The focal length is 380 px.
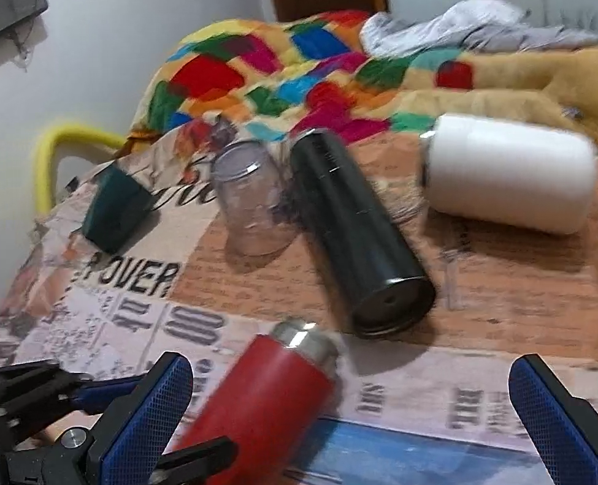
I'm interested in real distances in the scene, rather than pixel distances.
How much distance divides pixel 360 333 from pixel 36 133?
1438 mm

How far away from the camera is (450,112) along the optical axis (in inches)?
23.03

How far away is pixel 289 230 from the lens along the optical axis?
0.340 m

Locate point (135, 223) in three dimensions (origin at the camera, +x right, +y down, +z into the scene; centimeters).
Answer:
(-19.1, -2.3, 41.4)

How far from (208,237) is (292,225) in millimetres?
94

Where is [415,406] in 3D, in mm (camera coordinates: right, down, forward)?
(71, 104, 215)

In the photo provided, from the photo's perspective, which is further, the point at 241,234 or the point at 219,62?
the point at 219,62

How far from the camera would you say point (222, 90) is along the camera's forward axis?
0.752 meters

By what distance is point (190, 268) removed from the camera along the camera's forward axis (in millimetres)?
355

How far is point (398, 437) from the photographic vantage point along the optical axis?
204 mm

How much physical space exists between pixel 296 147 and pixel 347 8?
8.536 feet

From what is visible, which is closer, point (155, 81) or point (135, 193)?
point (135, 193)

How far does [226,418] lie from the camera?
182 mm

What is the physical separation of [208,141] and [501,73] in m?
0.531

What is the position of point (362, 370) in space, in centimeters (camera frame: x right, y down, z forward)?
(4.2, 8.6, 24.2)

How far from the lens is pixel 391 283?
8.38 inches

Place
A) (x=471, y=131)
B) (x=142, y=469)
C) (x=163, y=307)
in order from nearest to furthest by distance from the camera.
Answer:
(x=142, y=469)
(x=471, y=131)
(x=163, y=307)

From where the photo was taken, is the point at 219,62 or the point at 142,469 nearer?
the point at 142,469

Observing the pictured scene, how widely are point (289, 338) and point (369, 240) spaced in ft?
0.266

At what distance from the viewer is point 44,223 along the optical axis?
63.7cm

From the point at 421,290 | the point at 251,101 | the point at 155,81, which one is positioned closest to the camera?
the point at 421,290

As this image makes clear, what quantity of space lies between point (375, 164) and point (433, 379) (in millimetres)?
353

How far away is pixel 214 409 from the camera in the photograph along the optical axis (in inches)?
7.39
